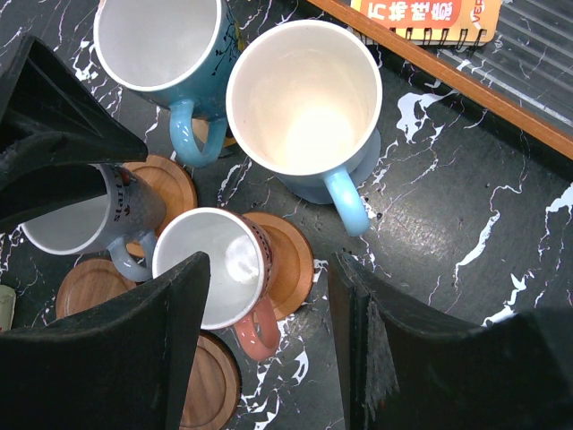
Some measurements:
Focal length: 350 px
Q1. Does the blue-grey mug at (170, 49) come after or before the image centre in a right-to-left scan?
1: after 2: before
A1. 1: after

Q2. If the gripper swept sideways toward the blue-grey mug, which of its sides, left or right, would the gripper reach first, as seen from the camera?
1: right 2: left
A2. 1: right

